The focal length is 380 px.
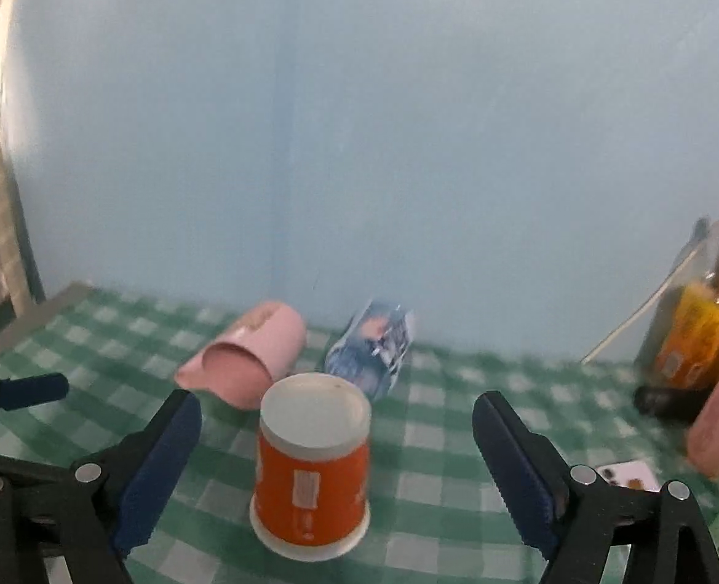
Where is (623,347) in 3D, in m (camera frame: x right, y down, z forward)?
(0.375, 0.076, 0.437)

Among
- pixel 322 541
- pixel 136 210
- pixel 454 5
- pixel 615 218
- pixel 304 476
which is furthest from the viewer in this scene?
pixel 136 210

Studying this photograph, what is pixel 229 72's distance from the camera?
1.202 feet

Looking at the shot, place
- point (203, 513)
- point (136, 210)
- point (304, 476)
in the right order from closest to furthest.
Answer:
point (304, 476), point (203, 513), point (136, 210)

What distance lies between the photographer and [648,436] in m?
0.31

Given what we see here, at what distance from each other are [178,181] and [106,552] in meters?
0.47

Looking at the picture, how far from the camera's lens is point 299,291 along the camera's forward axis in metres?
0.47

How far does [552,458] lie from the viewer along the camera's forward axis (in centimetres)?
7.8

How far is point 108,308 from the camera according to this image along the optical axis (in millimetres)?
447

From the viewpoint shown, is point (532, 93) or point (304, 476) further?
point (532, 93)

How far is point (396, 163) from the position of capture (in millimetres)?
391

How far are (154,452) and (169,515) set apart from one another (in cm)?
20.4

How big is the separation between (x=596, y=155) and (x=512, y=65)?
138mm

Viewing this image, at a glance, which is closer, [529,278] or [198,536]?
[198,536]

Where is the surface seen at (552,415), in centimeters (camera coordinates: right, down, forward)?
(20.9, 13.2, 35.5)

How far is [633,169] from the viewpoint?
1.143 feet

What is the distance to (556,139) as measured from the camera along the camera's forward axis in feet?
1.16

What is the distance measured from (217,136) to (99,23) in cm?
28.5

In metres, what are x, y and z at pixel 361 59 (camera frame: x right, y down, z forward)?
(0.005, -0.245, 0.348)

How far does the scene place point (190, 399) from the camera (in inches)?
4.00

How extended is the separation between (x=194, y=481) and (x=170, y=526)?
0.05m

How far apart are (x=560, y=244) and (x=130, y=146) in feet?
1.83

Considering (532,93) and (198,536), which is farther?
(532,93)
